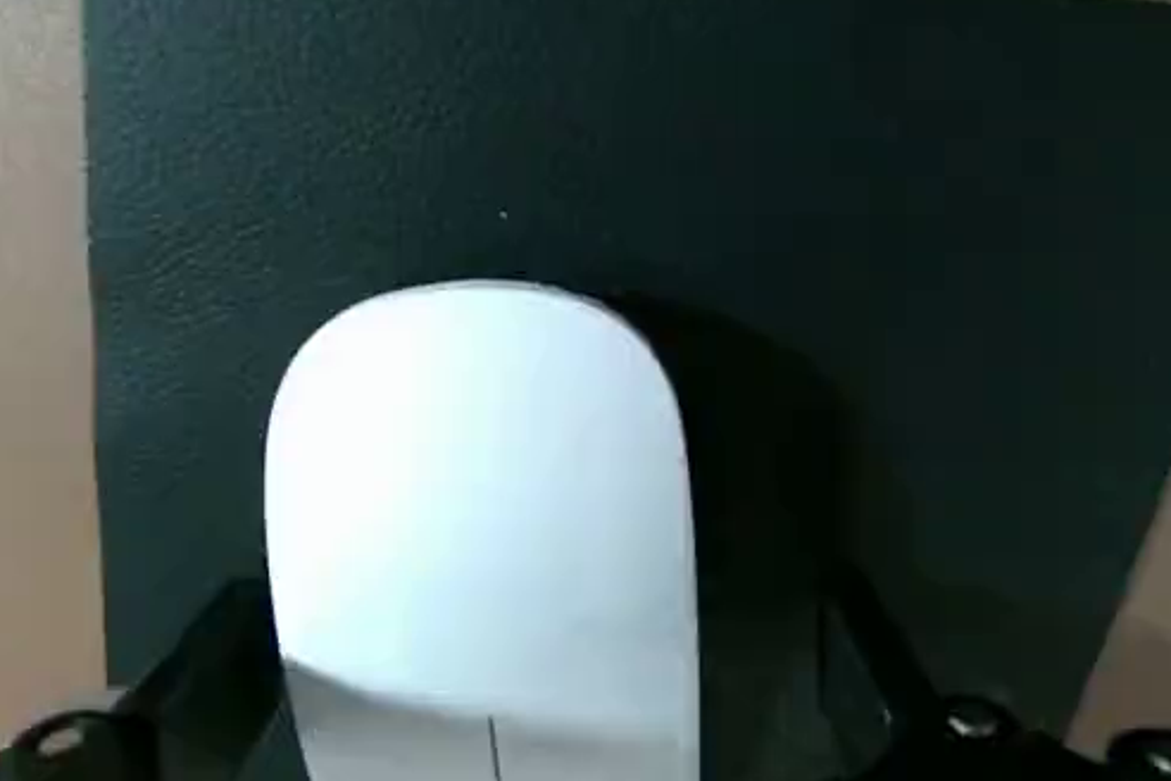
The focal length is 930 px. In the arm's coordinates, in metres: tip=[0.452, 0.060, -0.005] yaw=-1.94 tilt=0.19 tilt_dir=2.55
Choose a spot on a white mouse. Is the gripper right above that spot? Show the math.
White mouse: pixel (477, 489)
Spot straight below the gripper: (554, 579)
Gap right in the picture ≈ -0.005 m
Gap up in the picture ≈ 0.038 m
Picture right, in the arm's axes = (cos(yaw), sin(yaw)) = (cos(-1.94), sin(-1.94)) = (-0.361, -0.933)
Picture up, in the arm's axes = (-sin(yaw), cos(yaw)) = (0.933, -0.361)
Move = gap right × picture right + gap up × picture up = -0.005 × (-0.361, -0.933) + 0.038 × (0.933, -0.361) = (0.037, -0.009) m
New position = tip + move = (0.452, 0.060) + (0.037, -0.009) = (0.489, 0.051) m
Distance to move = √(0.037² + (-0.009)²) = 0.038 m
Lined up (within 0.02 m)? 0.038 ≥ 0.02, so no
